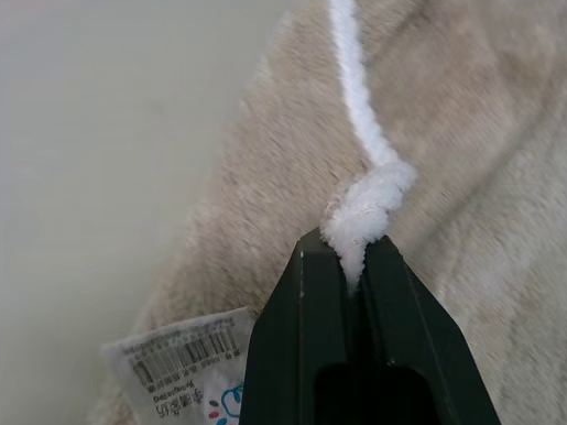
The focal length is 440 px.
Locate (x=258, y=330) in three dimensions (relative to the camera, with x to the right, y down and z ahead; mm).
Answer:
(-4, 18, 67)

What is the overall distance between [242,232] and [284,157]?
2.1 cm

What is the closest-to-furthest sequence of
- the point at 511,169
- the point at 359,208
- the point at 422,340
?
1. the point at 422,340
2. the point at 359,208
3. the point at 511,169

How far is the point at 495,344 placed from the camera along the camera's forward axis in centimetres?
9.9

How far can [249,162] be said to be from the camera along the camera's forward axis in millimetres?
106

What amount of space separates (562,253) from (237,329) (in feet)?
0.29

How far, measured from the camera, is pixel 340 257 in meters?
0.08

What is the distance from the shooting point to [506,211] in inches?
4.51

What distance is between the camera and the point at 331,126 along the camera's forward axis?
106mm

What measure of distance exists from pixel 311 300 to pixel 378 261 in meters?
0.01

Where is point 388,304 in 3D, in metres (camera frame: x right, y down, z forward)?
(0.016, 0.014, 0.067)

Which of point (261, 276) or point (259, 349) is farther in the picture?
point (261, 276)

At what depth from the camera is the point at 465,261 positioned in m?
0.11

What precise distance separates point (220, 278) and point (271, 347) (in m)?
0.03

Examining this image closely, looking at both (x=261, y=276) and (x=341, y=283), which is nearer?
(x=341, y=283)

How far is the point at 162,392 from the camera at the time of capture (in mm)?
81

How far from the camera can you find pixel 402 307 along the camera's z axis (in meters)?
0.07

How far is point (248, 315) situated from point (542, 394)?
66mm

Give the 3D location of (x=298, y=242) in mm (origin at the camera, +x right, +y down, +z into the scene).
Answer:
(3, 6, 81)

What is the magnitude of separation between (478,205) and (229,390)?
0.08 m

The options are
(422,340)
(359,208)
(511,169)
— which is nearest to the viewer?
(422,340)

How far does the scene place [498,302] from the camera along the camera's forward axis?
0.10m

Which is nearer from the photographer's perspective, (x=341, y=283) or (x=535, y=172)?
(x=341, y=283)
